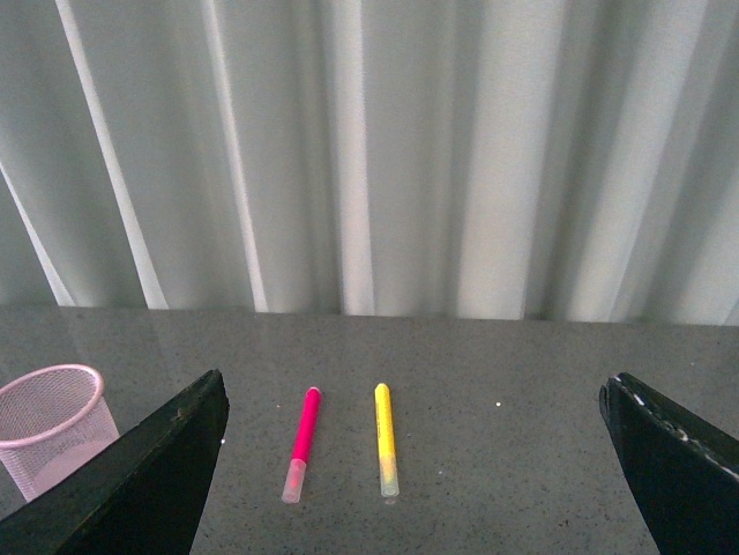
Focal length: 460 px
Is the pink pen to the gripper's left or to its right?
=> Left
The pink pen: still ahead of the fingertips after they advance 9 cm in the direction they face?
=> Yes
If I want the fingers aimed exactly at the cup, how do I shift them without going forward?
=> 29.3 cm to the left, then 22.2 cm down
